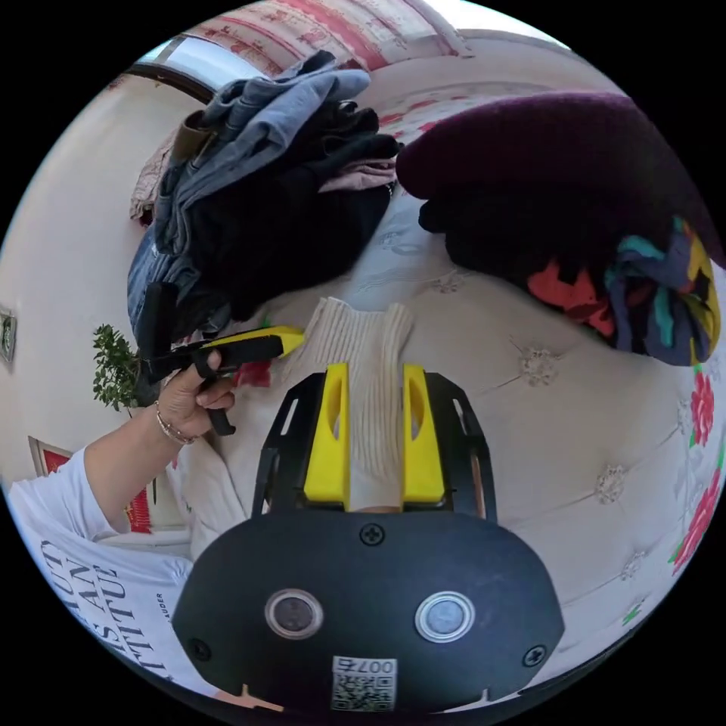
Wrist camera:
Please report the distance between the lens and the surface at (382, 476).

14.2 cm

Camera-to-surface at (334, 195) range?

20.1 cm

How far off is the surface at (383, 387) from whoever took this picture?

16.1 cm

